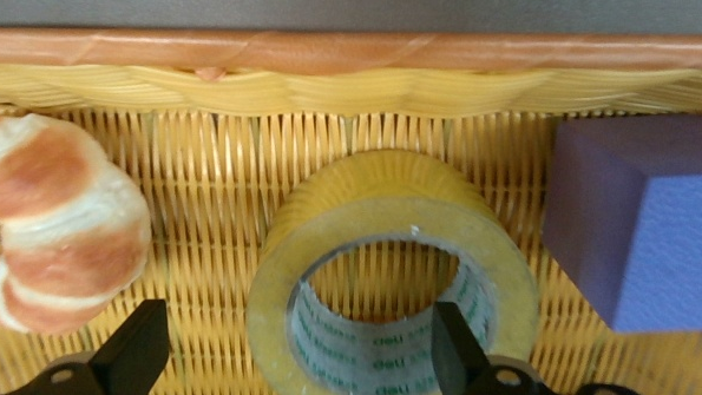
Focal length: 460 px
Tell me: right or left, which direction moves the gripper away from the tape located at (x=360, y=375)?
left

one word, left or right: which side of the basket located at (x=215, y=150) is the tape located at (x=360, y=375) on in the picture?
right

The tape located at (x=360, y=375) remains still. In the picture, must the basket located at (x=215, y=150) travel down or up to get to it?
down

